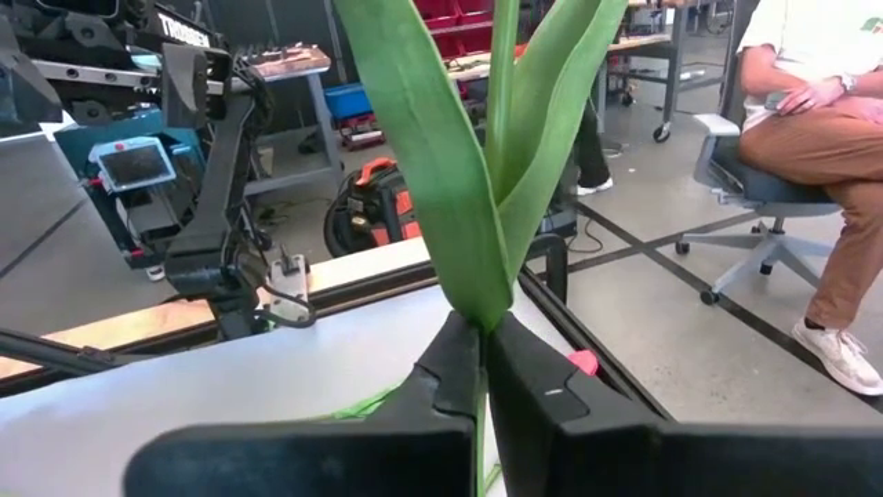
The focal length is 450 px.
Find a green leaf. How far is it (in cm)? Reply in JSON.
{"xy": [415, 101], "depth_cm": 9.0}
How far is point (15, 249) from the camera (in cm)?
296.0
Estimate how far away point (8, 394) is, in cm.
53.1
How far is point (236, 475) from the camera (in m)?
0.036
